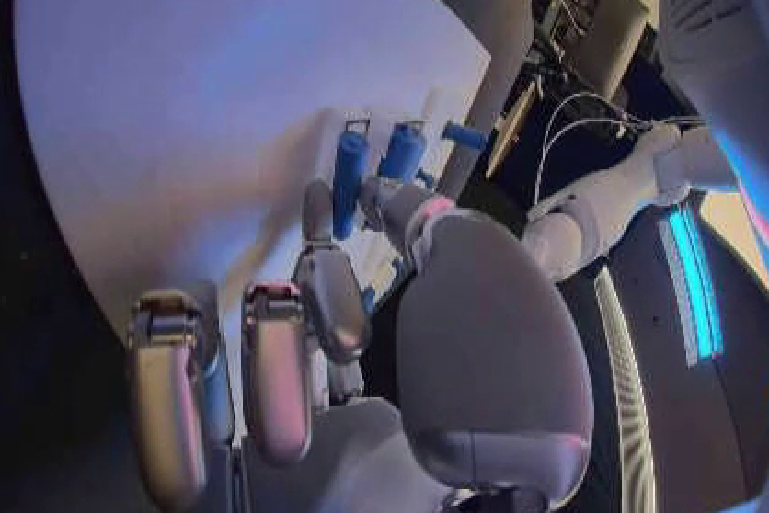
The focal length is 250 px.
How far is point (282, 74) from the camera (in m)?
0.081
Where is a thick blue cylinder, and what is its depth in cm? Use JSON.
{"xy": [401, 159], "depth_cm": 14.0}
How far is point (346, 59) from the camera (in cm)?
10.0
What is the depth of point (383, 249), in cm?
30.1
